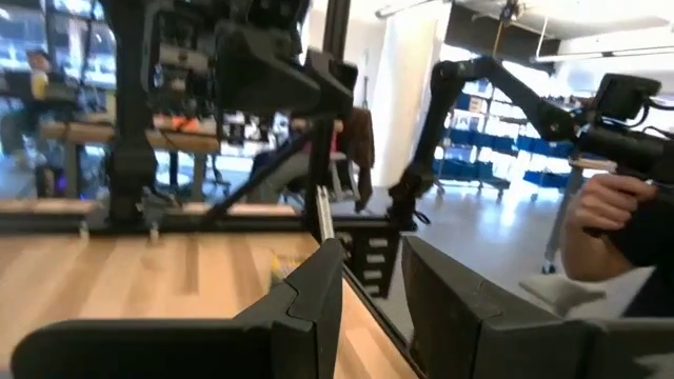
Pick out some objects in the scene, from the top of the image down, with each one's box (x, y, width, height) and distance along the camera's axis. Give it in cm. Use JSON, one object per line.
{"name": "yellow object", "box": [32, 72, 16, 28], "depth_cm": 308.6}
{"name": "wooden desk", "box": [41, 122, 179, 32], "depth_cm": 165.1}
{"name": "blue storage bin", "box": [450, 128, 26, 17], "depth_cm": 517.7}
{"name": "blue storage bin", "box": [473, 133, 22, 14], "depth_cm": 518.8}
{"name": "blue storage bin", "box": [492, 137, 23, 16], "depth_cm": 517.9}
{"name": "blue storage bin", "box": [442, 160, 19, 17], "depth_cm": 524.7}
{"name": "blue storage bin", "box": [477, 162, 17, 18], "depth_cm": 527.1}
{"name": "blue storage bin", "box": [458, 162, 19, 17], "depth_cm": 525.1}
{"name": "blue storage bin", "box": [523, 171, 18, 14], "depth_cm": 506.6}
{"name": "wooden desk", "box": [0, 234, 416, 145], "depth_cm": 45.7}

